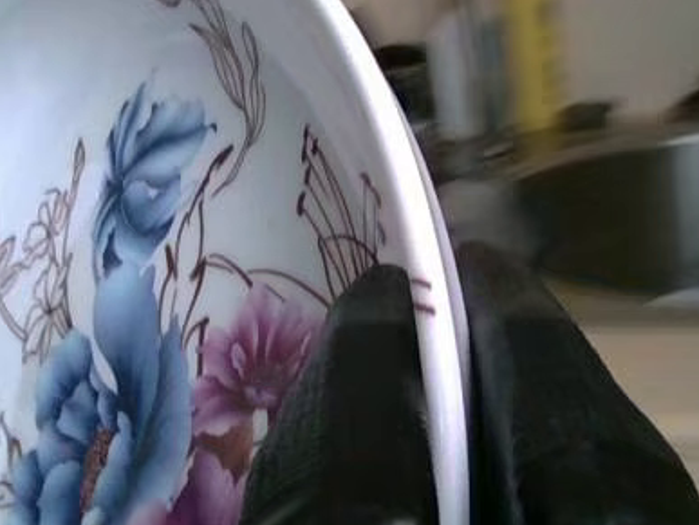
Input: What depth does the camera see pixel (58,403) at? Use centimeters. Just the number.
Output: 16.9
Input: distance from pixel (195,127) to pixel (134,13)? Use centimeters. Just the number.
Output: 2.9
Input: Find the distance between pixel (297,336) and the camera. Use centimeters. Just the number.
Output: 12.1
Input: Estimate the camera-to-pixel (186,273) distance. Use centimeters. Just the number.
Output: 14.5
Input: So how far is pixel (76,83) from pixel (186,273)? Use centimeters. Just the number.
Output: 5.9
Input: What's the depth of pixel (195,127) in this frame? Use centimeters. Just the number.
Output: 14.6
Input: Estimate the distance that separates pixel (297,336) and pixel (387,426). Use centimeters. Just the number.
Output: 5.9
